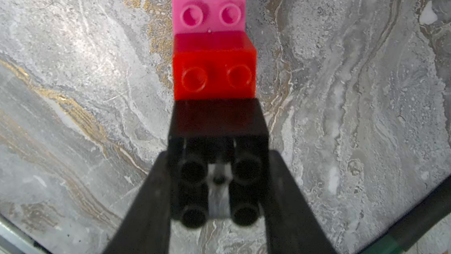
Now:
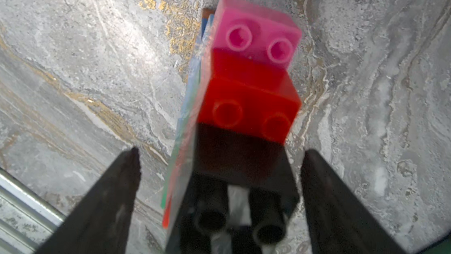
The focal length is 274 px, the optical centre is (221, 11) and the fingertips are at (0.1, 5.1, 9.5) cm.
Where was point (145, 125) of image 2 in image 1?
[117, 125]
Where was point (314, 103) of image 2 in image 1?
[279, 104]
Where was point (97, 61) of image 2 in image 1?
[74, 57]
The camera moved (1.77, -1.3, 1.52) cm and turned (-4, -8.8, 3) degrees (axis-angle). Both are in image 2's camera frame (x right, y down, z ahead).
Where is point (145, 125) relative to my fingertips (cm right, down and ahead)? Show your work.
Same point in image 1: (117, 125)
Lens distortion: small
With the camera's turn undone = (117, 125) rotated by (4, 8.8, -3) degrees = (170, 103)
Shift in x = 170 - 145 = 25 px
Pixels from centre = 170 - 221 = -51 px
Depth = (focal length * move right - pixels from centre * move ahead) / shift = (274 * 1.77 - (-51) * 1.52) / 25 = (484.98 - (-77.52)) / 25 = 562.5 / 25 = 22.5 cm
Right of the camera: about -6.3 cm
Down from the camera: about 8.7 cm
Offset = (right, down, depth) - fingertips = (-6.3, 8.7, 22.5) - (0.1, 5.1, 9.5) = (-6.4, 3.6, 13.0) cm
Between the fingers? no
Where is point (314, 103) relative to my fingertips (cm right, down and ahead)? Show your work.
Same point in image 1: (279, 104)
Lens distortion: small
With the camera's turn undone = (279, 104) rotated by (4, 8.8, -3) degrees = (328, 83)
Shift in y = 83 - 103 = -20 px
Pixels from centre = 83 - 11 = 72 px
Depth = (focal length * move down - pixels from centre * move ahead) / shift = (274 * (-1.3) - 72 * 1.52) / (-20) = (-356.2 - 109.44) / (-20) = -465.64 / (-20) = 23.3 cm
Right of the camera: about 7.9 cm
Down from the camera: about 7.2 cm
Offset = (right, down, depth) - fingertips = (7.9, 7.2, 23.3) - (0.1, 5.1, 9.5) = (7.8, 2.1, 13.8) cm
Between the fingers? no
